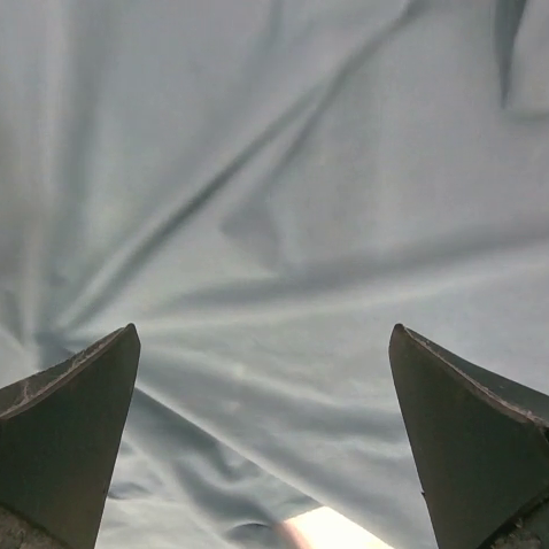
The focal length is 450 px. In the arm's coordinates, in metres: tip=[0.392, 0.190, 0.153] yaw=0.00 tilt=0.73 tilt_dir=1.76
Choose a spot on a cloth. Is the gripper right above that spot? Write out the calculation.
Cloth: pixel (263, 183)
Spot straight below the gripper: (299, 279)
Error right in the picture ≈ -0.021 m
Error up in the picture ≈ 0.059 m
Picture right, in the arm's axes = (cos(yaw), sin(yaw)) = (cos(0.00), sin(0.00)) = (1.000, 0.000)
Picture up, in the arm's axes = (-sin(yaw), cos(yaw)) = (0.000, 1.000)
Move = error right × picture right + error up × picture up = -0.021 × (1.000, 0.000) + 0.059 × (0.000, 1.000) = (-0.021, 0.059) m
Target = tip + move = (0.392, 0.190) + (-0.021, 0.059) = (0.371, 0.249) m
Distance to move = √((-0.021)² + 0.059²) = 0.063 m
Lined up (within 0.02 m)? 0.063 ≥ 0.02, so no
